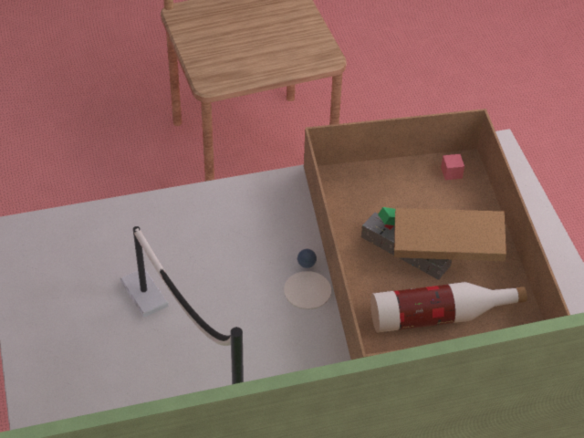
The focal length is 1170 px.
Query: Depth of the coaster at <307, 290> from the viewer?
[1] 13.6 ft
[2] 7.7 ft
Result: 2
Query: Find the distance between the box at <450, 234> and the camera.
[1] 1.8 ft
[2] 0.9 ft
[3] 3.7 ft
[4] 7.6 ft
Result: 4
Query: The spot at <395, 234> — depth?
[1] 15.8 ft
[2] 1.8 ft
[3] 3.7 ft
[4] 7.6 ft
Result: 4
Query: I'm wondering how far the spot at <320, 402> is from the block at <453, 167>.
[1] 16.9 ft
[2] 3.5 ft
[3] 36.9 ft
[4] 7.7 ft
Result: 2
